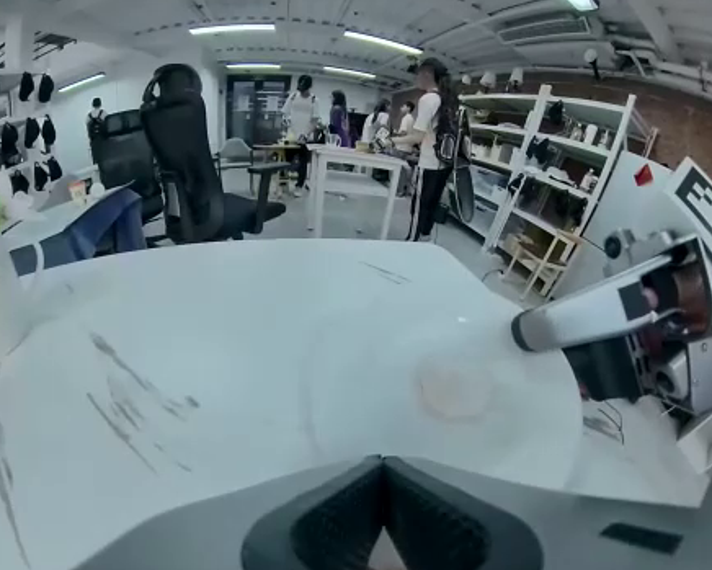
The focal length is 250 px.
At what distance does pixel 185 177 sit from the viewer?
0.994m

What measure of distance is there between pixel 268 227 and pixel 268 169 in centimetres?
147.0

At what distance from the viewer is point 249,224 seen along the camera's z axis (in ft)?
3.988

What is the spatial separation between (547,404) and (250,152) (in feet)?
13.920

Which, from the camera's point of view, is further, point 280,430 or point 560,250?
point 560,250

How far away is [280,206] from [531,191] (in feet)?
8.023

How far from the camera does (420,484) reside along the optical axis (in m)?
0.067

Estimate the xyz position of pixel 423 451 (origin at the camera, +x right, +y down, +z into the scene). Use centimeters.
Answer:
(3.6, 8.9, 10.9)

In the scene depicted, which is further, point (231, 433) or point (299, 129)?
point (299, 129)

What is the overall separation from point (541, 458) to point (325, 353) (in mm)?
159

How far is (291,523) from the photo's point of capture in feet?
0.177

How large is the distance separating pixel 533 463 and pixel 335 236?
97.37 inches

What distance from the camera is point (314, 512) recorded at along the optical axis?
0.059 meters

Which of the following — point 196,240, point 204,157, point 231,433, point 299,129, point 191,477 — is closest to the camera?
point 191,477

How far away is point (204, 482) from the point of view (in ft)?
0.270

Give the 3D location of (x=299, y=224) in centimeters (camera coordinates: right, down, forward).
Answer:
(-60.1, -65.4, 264.8)

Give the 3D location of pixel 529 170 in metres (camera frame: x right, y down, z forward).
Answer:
(1.698, -1.228, 2.093)

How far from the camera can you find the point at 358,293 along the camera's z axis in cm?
22.8

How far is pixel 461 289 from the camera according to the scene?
0.256 metres

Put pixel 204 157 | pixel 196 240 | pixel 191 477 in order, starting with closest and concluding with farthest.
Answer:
pixel 191 477
pixel 204 157
pixel 196 240

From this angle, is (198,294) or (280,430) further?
(198,294)

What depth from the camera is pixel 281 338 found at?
16.9 centimetres

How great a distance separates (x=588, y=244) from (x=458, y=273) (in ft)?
7.354
